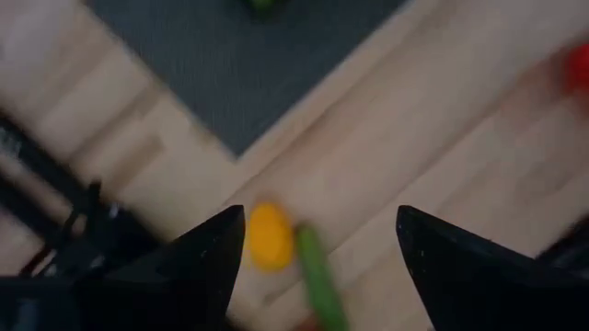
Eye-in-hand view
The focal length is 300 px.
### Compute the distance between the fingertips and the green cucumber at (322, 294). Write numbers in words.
Eleven inches.

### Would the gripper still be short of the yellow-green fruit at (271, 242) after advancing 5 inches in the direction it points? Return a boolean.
True

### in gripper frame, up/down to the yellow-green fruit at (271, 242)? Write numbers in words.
Five inches down.

